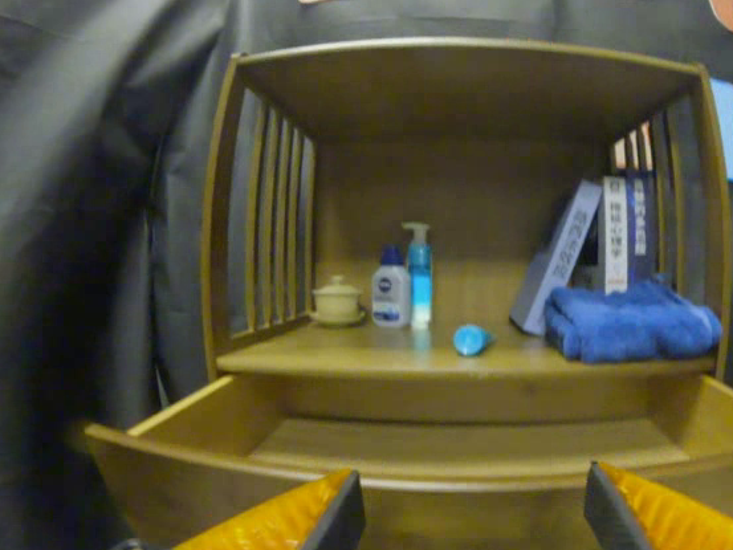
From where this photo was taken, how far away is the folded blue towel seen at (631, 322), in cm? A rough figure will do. 34 cm.
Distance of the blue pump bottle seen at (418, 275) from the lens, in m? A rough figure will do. 0.65 m.
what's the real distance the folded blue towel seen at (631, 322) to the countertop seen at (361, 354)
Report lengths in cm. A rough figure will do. 27 cm.
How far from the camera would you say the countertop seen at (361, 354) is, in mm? 449 mm.
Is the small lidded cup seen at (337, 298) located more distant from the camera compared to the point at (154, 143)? No.
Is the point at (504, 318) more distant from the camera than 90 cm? No.
